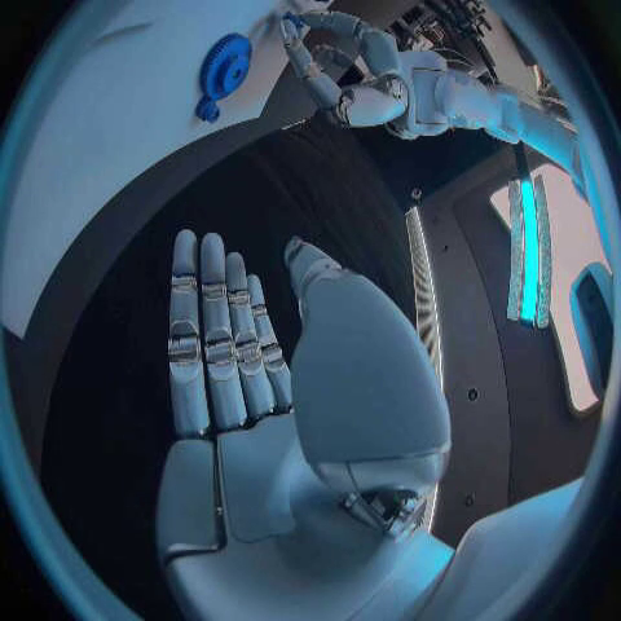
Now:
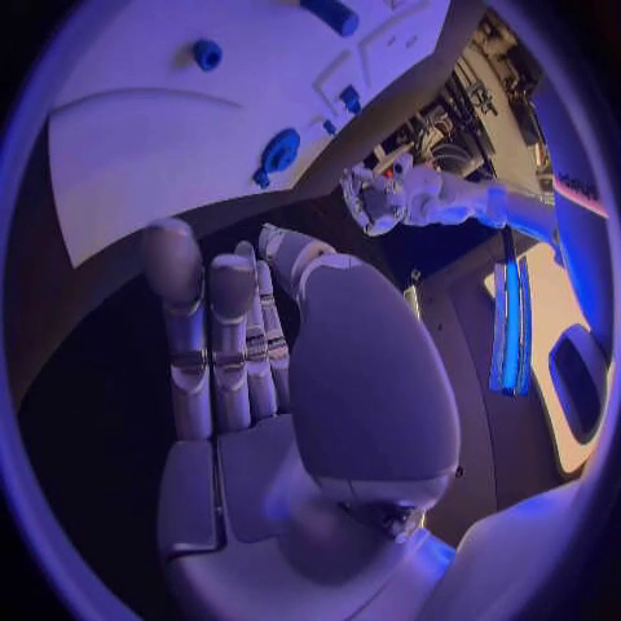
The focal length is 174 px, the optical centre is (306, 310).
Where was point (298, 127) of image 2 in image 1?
[243, 30]
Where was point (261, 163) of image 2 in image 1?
[202, 87]
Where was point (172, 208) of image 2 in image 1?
[95, 200]
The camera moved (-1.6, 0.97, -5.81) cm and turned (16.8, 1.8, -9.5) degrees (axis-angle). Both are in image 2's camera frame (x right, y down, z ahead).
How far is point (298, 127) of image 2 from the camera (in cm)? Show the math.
Same point in image 1: (243, 30)
Lens distortion: too large to triangulate
Depth by eye ≈ 18.3 cm
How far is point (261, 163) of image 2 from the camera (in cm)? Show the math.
Same point in image 1: (202, 87)
Lens distortion: too large to triangulate
Depth by eye ≈ 20.0 cm
